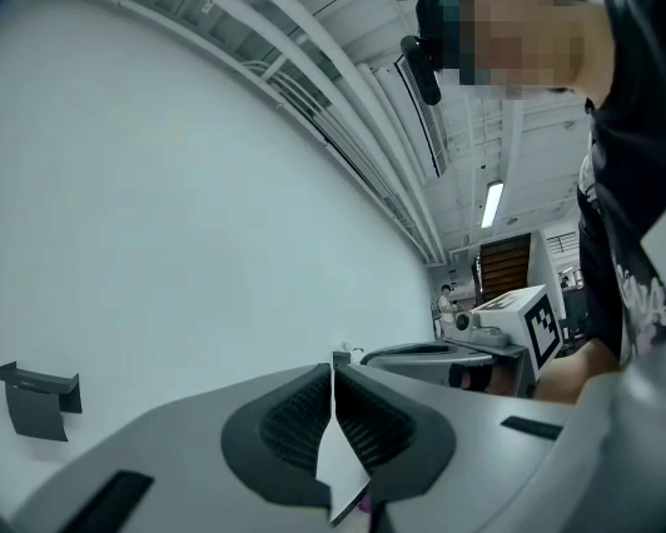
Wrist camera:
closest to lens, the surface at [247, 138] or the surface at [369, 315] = the surface at [247, 138]
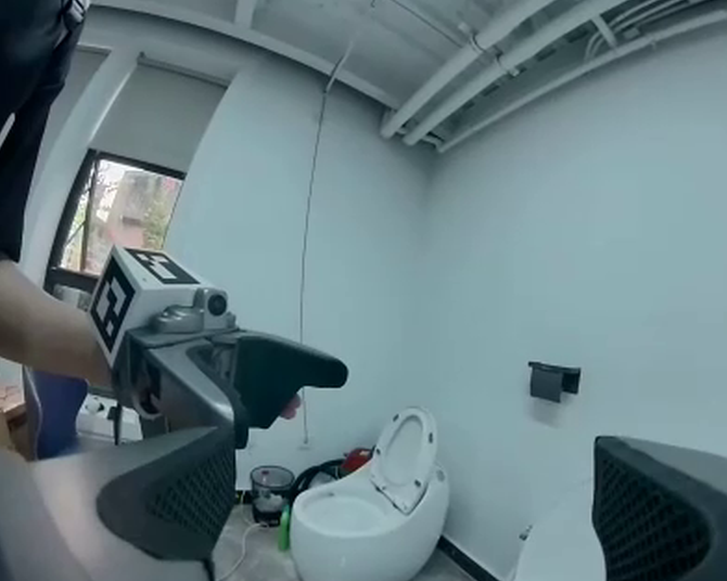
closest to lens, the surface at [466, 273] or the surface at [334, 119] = the surface at [466, 273]
